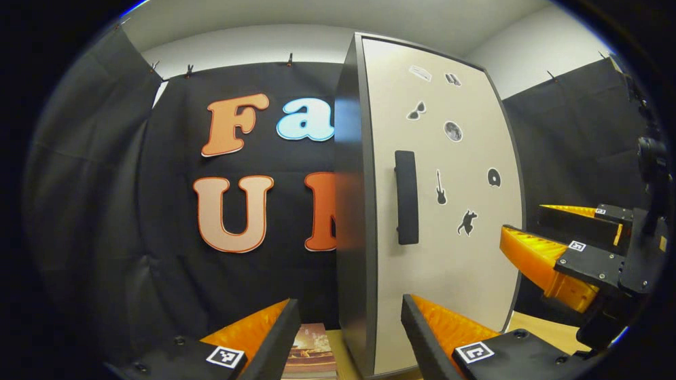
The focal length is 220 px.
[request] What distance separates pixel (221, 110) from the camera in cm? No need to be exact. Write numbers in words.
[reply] Seventy-seven centimetres
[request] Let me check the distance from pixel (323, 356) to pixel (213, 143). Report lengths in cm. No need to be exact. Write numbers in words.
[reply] Eighty-eight centimetres
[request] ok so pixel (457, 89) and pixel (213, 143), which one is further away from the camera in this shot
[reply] Pixel (213, 143)
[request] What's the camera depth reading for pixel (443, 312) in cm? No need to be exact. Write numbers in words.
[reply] Ten centimetres
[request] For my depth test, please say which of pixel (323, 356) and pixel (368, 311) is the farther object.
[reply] Pixel (323, 356)
